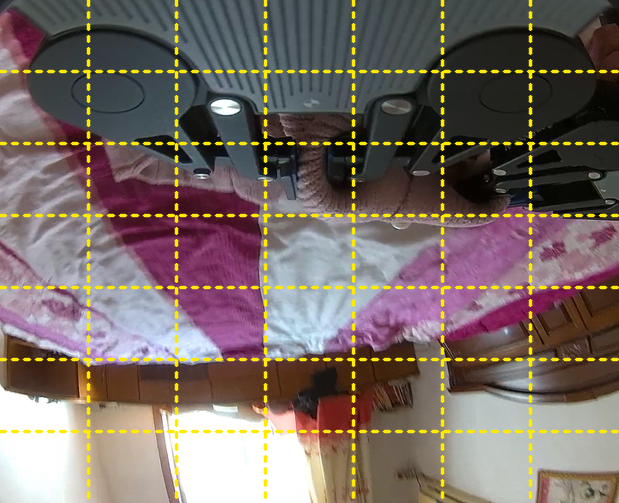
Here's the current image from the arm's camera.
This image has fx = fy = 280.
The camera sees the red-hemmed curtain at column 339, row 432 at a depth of 2.1 m.
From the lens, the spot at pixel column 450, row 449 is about 1.7 m away.
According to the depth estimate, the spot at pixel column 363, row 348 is 2.3 m from the camera.
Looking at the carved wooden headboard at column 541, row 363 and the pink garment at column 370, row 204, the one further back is the carved wooden headboard.
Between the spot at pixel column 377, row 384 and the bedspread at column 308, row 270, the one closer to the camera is the bedspread at column 308, row 270.
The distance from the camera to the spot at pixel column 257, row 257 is 0.4 m.
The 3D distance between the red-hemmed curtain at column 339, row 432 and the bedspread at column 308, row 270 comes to 2.1 m.
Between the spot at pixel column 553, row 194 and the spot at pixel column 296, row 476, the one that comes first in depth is the spot at pixel column 553, row 194.
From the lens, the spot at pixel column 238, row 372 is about 2.1 m away.
